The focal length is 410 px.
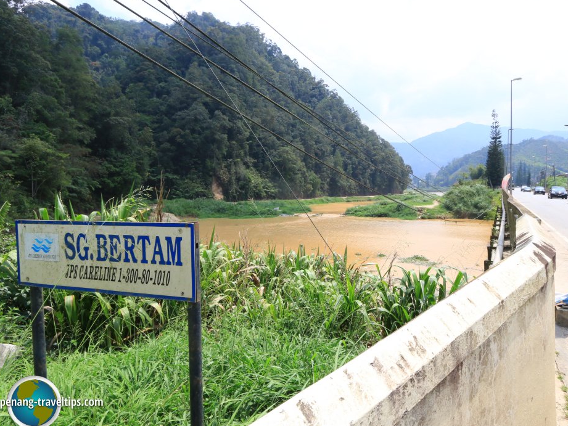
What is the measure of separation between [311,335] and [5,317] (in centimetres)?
252

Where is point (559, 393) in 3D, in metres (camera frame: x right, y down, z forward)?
(2.16, 1.41, 3.13)

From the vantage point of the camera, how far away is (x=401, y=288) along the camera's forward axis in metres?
4.01

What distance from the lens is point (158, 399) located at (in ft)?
7.13

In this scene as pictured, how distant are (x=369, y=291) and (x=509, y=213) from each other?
6.17m

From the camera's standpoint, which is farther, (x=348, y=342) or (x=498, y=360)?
(x=348, y=342)

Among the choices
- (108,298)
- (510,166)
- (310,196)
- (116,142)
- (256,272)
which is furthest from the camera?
(310,196)

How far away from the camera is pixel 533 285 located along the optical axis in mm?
2242

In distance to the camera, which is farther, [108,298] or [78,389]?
[108,298]

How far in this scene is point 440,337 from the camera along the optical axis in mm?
1506

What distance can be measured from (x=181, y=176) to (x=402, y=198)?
38.6 metres

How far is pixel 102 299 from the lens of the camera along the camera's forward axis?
350 centimetres

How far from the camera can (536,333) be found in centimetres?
225

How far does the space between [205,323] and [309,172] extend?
6661cm

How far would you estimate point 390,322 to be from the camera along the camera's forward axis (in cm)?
370

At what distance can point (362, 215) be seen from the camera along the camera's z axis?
3962 cm

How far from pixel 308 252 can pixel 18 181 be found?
16491 mm

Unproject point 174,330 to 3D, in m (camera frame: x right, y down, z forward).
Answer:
(-0.90, 0.97, 3.48)

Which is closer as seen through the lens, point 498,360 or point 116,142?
point 498,360

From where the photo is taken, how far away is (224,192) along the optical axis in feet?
169

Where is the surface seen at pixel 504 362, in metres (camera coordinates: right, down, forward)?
(1.03, 0.69, 1.86)

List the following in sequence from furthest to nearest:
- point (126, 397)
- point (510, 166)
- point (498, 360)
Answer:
point (510, 166) → point (126, 397) → point (498, 360)

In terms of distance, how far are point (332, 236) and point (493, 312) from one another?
2100 centimetres
